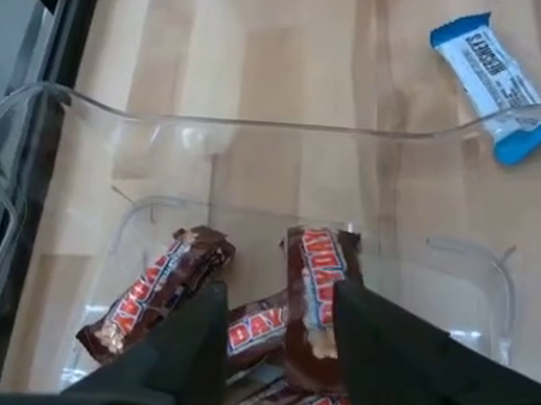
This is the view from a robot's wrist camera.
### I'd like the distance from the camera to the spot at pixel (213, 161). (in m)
0.293 metres

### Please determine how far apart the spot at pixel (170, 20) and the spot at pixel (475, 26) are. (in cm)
21.4 centimetres

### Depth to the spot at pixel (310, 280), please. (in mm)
205 millimetres

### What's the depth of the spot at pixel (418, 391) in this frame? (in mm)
66 millimetres

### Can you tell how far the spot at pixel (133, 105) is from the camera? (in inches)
13.0 inches

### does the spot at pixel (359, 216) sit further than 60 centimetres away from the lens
No

